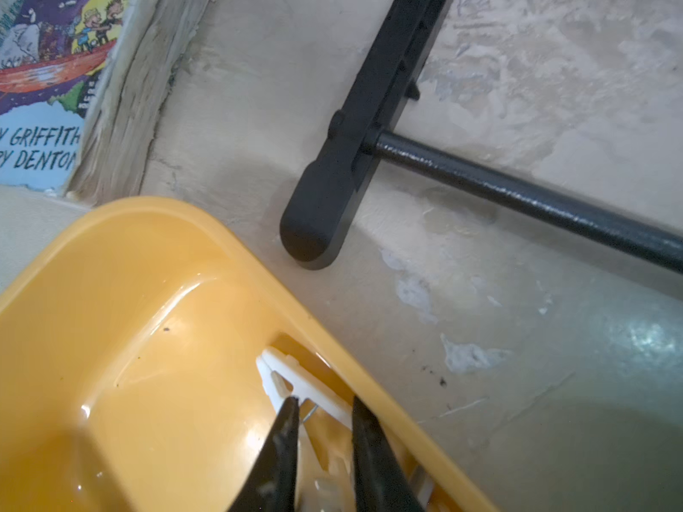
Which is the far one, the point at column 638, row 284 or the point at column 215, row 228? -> The point at column 638, row 284.
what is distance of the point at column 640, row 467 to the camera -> About 12.7 cm.
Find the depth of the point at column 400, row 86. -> About 15.4 cm.
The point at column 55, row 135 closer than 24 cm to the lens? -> Yes.
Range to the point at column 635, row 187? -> About 14.7 cm.
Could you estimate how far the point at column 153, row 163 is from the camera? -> About 17.6 cm.
